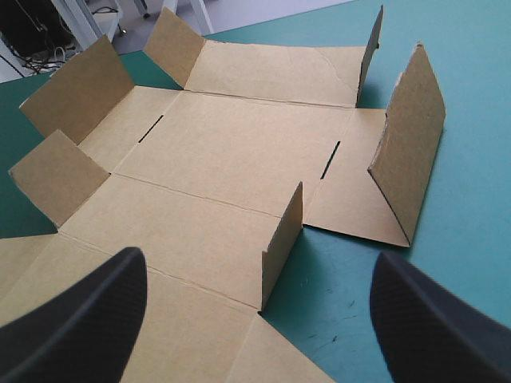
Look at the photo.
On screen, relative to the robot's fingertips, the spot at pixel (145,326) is lower.
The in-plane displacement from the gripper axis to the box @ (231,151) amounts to 0.03 metres to the left and 0.08 metres down.
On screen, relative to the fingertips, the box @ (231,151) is higher.
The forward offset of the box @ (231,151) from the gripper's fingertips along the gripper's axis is 0.37 metres.
